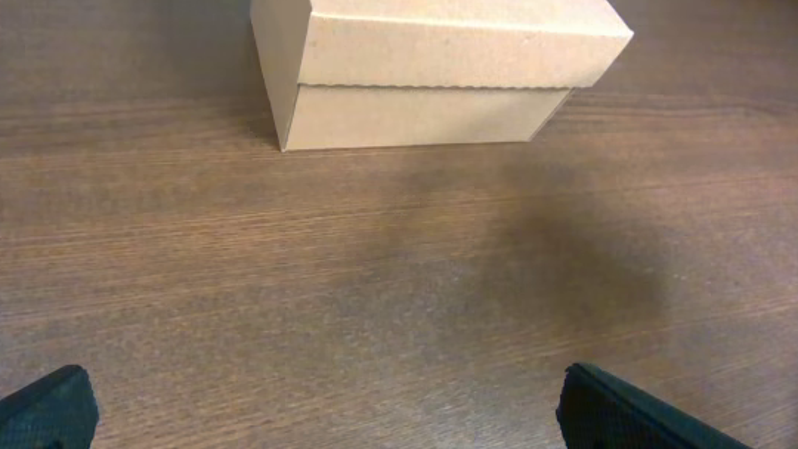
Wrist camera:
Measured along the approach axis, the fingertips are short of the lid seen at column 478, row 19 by 8 in.
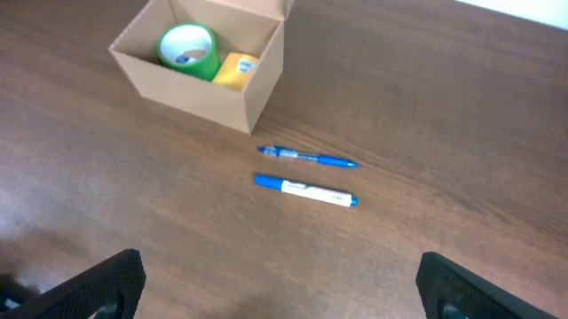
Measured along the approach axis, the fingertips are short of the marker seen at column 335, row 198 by 10 in.
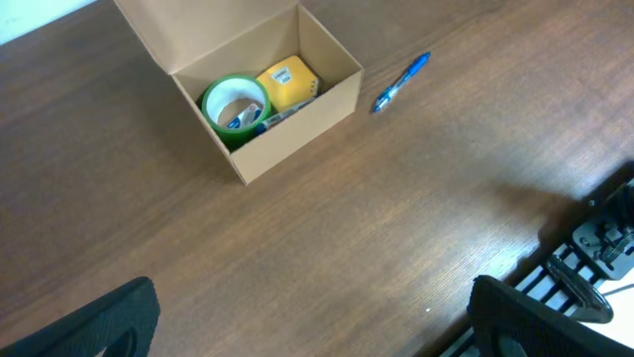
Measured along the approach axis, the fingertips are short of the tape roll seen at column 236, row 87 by 15 in.
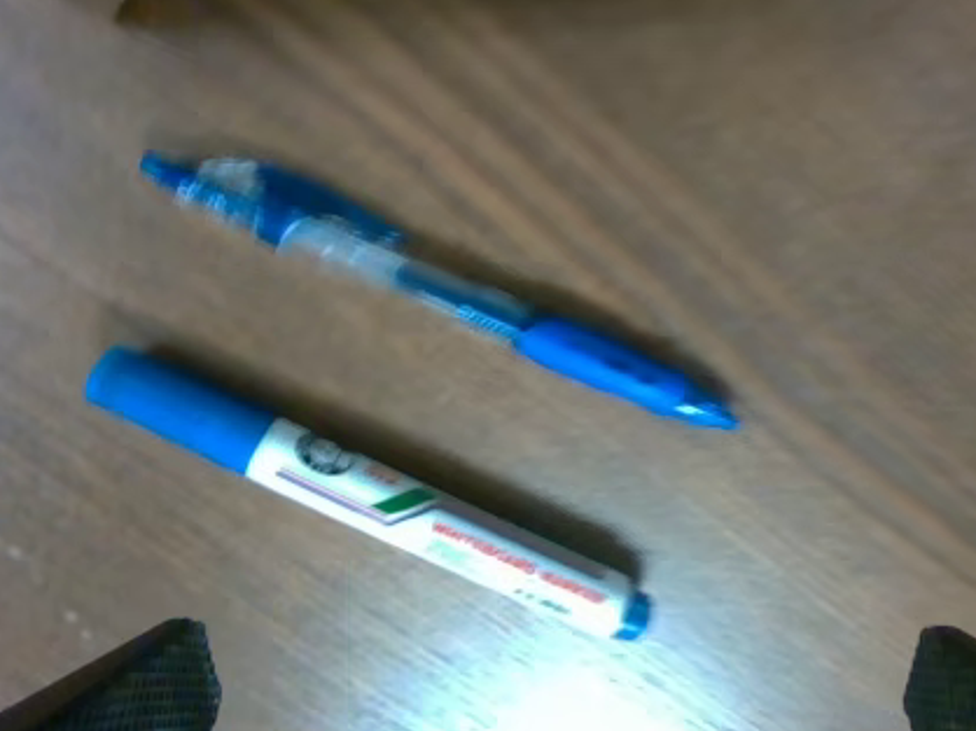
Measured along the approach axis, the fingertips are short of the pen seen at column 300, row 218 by 4 in.
